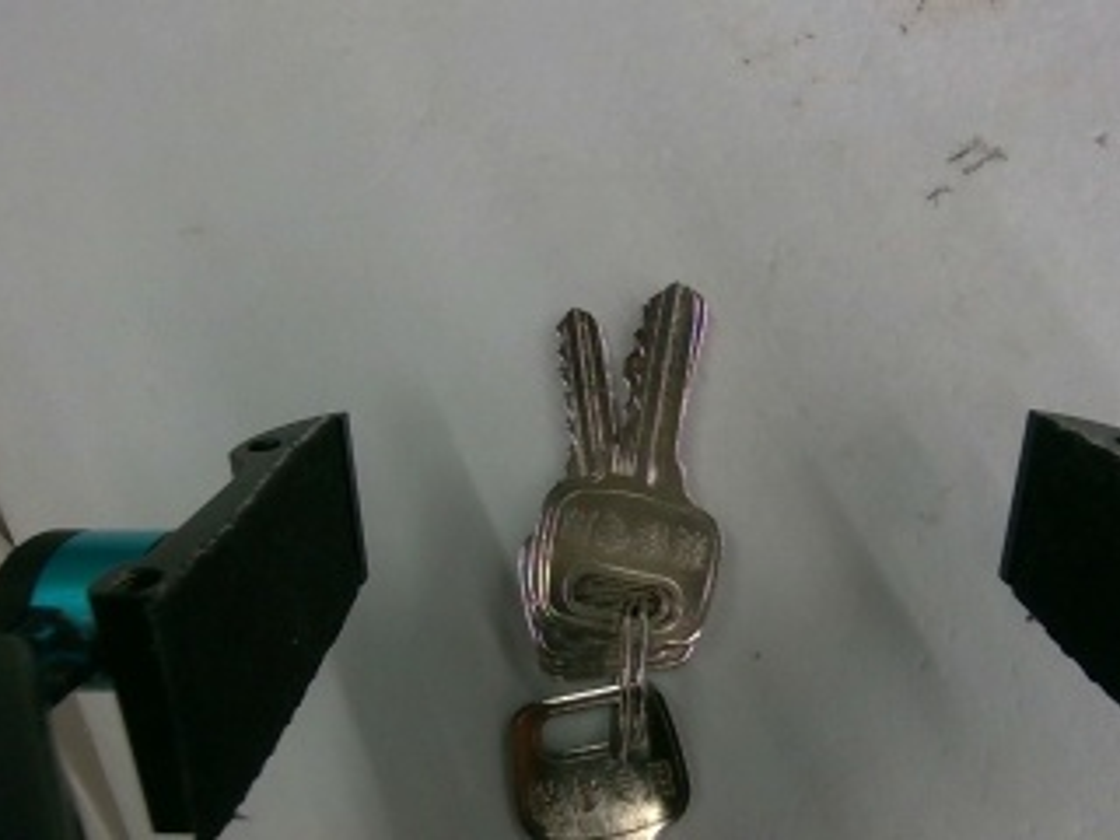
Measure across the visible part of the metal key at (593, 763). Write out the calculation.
Actual size ≈ 2.4 cm
Opposite edges: (512, 763), (684, 763)
Size in the image = 684 - 512 = 172 px
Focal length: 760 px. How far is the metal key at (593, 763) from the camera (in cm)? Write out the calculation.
Distance = focal length · actual size / size in the image = 760 · 2.4 / 172 = 10.6 cm
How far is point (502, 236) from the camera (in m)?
0.127
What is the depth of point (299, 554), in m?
0.082
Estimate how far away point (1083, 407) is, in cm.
11.6
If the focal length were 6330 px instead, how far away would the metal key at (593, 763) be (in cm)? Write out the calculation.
Distance = focal length · actual size / size in the image = 6330 · 2.4 / 172 = 88.3 cm
